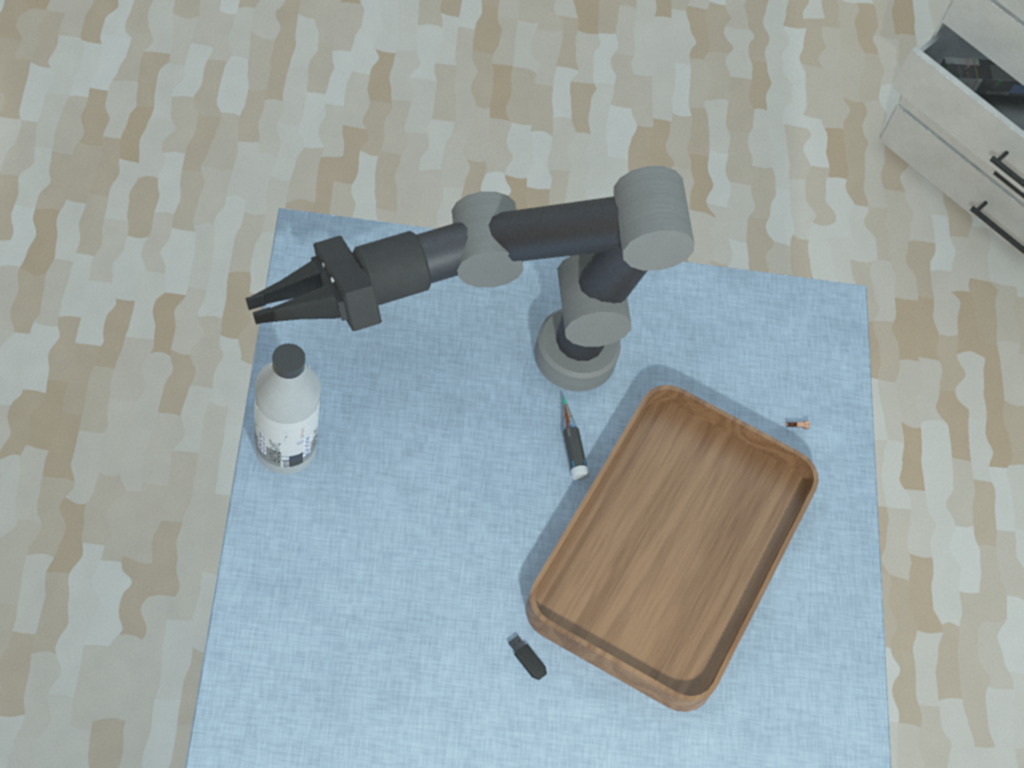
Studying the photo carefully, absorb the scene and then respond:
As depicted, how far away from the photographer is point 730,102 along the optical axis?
9.828ft

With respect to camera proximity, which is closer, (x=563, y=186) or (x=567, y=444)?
(x=567, y=444)

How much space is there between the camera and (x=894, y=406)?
2721 millimetres

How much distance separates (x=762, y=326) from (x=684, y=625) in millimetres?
366

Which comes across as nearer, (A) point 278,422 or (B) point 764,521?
(A) point 278,422

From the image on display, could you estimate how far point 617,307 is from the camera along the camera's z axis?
1.607 m

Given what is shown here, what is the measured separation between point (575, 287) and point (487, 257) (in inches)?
3.57

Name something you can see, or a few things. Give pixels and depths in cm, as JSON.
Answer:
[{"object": "marker", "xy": [574, 445], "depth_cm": 167.0}, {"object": "plug", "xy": [528, 658], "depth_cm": 156.1}]

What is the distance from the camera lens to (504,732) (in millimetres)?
1531

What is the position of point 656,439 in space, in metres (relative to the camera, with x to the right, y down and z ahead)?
(0.148, 0.057, 1.703)

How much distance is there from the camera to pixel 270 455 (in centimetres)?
160.1

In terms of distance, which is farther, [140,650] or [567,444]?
[140,650]

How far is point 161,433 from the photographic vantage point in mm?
2516

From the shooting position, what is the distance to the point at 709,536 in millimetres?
1656

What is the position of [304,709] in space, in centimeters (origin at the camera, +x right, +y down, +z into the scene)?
(-19.0, 29.8, 151.6)

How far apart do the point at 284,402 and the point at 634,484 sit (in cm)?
37.7

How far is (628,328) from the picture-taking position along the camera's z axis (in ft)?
5.347

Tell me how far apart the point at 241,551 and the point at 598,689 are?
0.364 metres
